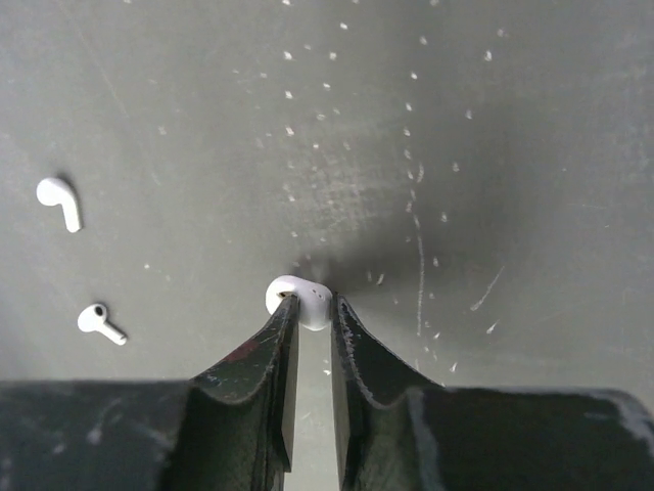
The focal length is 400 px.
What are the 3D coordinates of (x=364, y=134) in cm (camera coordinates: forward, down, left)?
(12.5, -3.6, -1.2)

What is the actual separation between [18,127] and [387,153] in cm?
21.7

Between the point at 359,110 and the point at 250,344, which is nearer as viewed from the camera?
the point at 250,344

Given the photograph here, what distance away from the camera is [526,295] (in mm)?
120

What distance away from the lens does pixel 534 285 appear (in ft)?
0.385

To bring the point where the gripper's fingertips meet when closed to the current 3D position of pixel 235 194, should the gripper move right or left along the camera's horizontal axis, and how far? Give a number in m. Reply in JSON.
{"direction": "left", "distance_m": 0.033}

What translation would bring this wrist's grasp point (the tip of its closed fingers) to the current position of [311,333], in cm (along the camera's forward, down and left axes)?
(2.2, 1.6, 0.3)

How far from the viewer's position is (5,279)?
12.50 inches

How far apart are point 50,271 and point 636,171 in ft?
1.047

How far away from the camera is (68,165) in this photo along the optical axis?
0.211 meters

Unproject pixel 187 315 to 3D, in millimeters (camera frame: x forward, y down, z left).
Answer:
(211, 35, 74)

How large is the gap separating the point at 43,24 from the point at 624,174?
23.0 centimetres

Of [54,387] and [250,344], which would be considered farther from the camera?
[250,344]

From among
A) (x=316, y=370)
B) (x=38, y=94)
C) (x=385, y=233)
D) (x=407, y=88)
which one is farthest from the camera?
(x=38, y=94)

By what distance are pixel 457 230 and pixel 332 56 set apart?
6.5 centimetres

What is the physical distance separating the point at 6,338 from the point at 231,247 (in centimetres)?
33.9

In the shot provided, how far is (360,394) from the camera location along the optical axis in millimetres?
64

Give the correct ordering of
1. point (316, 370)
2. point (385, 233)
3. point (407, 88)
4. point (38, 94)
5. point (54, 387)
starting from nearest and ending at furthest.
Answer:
point (54, 387) → point (407, 88) → point (385, 233) → point (316, 370) → point (38, 94)

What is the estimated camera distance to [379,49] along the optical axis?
0.370ft

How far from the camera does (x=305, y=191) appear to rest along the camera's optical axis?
0.144 meters

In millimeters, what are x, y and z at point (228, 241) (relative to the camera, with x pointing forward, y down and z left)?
(174, -3, 43)

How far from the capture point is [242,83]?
139 mm

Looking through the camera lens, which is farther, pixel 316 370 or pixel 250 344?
pixel 316 370

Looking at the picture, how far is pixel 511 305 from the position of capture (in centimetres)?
12.3

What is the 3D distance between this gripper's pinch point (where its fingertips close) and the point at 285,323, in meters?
0.039

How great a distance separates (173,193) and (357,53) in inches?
4.14

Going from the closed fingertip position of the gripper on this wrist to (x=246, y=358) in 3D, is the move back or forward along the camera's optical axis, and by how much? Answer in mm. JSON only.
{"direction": "back", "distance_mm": 61}
